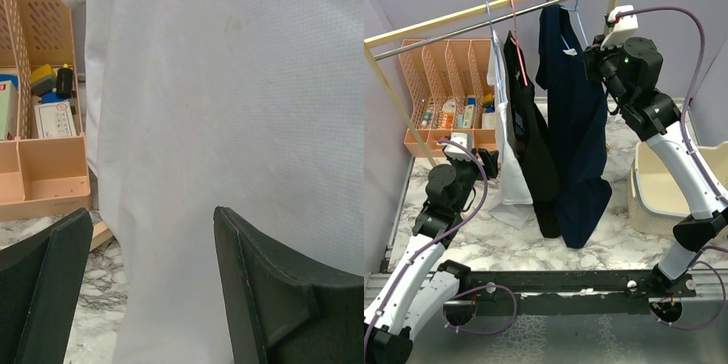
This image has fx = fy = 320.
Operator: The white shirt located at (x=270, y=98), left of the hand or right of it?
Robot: right
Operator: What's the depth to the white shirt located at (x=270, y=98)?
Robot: ~15.2 centimeters
